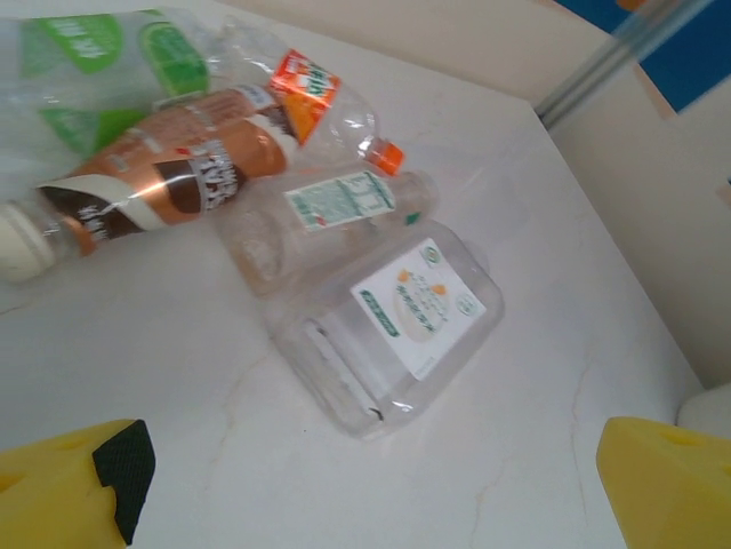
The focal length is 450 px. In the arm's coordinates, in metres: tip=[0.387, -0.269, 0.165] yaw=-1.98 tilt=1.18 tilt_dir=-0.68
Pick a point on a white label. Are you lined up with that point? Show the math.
White label: pixel (400, 321)
Going straight down, the gripper lands at: (192, 529)
Offset right in the picture ≈ 0.076 m
Offset up in the picture ≈ 0.099 m
Picture right, in the arm's axes = (cos(yaw), sin(yaw)) = (cos(-1.98), sin(-1.98)) = (-0.398, -0.917)
Picture up, in the arm's axes = (-sin(yaw), cos(yaw)) = (0.917, -0.398)
Move = offset right * picture right + offset up * picture up = 0.076 * (-0.398, -0.917) + 0.099 * (0.917, -0.398) = (0.061, -0.109) m
Target = tip + move = (0.387, -0.269) + (0.061, -0.109) = (0.448, -0.378) m
Distance to move = sqrt(0.061^2 + (-0.109)^2) = 0.125 m
Lined up (within 0.02 m)? 0.125 >= 0.02, so no
